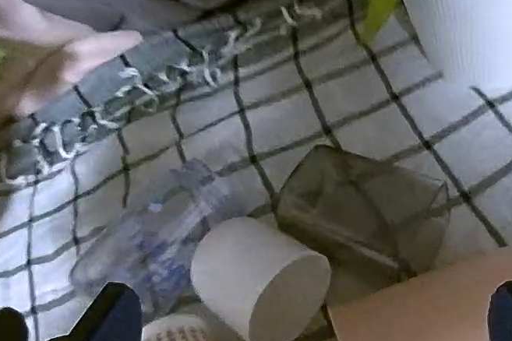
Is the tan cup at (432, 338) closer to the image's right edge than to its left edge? yes
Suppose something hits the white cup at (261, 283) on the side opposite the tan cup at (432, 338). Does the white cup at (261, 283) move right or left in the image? right
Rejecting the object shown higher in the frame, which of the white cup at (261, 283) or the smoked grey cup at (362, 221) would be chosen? the white cup
